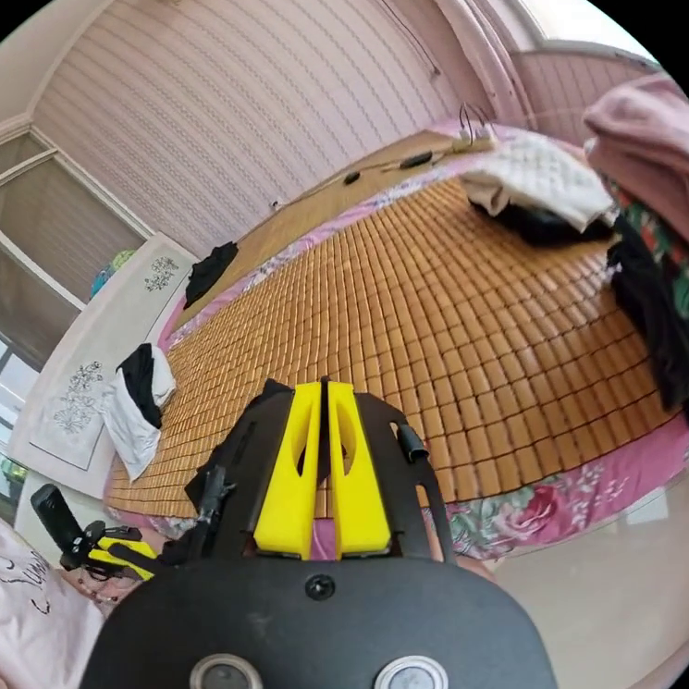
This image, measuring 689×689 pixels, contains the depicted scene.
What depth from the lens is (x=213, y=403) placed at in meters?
0.59

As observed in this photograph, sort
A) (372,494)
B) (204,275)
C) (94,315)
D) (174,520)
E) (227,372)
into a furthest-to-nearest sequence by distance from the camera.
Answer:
(204,275) > (94,315) > (227,372) > (174,520) > (372,494)

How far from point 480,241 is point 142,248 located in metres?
1.93

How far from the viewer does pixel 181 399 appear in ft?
2.33

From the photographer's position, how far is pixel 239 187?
4.683ft

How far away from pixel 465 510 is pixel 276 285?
2.540 ft

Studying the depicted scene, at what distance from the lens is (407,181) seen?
0.78m

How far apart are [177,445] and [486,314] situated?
0.75 m

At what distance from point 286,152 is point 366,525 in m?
1.78

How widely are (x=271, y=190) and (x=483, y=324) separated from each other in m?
1.62

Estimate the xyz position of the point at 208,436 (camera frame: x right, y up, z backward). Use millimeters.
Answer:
(-311, -205, -511)

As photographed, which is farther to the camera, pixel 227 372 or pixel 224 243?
pixel 224 243

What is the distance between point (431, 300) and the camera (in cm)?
41.8

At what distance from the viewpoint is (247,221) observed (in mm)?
1597

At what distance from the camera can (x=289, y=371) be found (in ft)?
1.65

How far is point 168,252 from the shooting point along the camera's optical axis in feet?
5.07

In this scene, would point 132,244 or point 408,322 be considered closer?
point 408,322

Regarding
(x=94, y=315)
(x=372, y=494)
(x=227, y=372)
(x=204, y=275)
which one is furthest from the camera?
(x=204, y=275)

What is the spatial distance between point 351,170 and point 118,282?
1499mm

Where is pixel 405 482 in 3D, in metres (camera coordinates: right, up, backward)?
(0.019, -0.040, -0.068)

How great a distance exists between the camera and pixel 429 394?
320mm

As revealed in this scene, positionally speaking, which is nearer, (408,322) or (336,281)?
(408,322)

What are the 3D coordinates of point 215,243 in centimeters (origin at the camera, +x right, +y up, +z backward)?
(-90.1, 75.1, -166.1)
